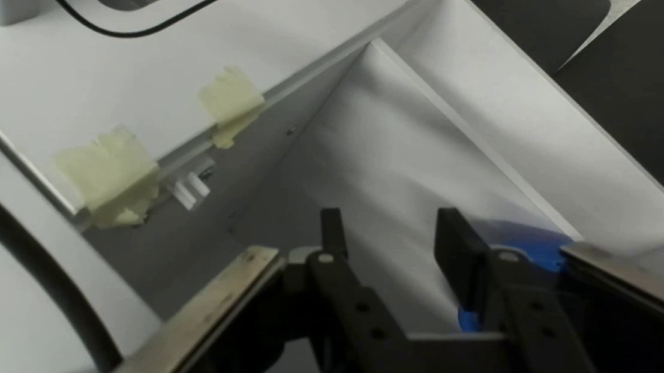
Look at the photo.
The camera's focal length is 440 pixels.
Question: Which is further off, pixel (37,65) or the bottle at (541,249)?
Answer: The bottle at (541,249) lies farther out.

